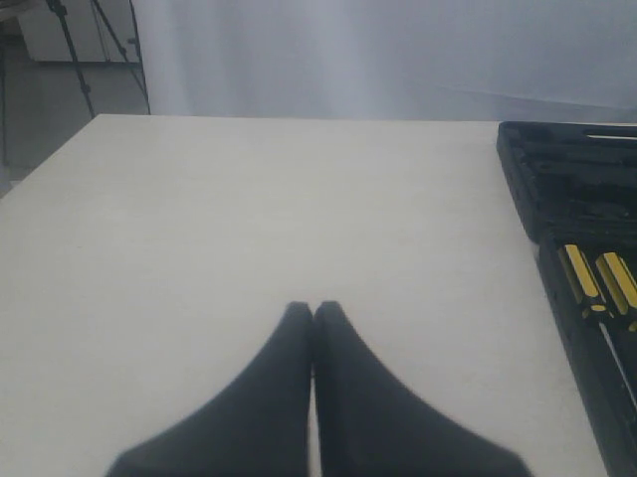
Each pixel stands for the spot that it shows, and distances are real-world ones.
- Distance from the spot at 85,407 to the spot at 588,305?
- 32.8 centimeters.
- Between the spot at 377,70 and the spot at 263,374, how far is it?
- 68.2 centimeters.
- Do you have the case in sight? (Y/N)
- Y.
